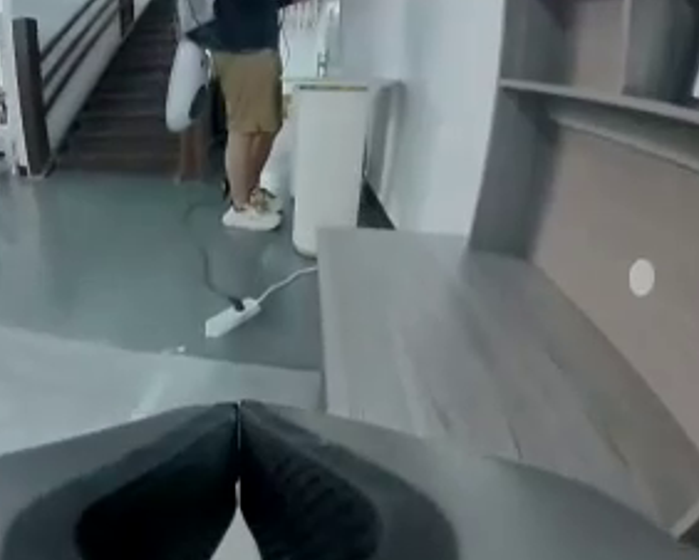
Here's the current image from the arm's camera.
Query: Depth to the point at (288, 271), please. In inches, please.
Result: 57.6
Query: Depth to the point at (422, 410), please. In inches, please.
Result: 16.5
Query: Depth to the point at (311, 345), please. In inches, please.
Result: 43.8
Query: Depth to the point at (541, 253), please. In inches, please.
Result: 29.2
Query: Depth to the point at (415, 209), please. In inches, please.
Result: 58.1
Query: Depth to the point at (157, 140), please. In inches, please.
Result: 96.4
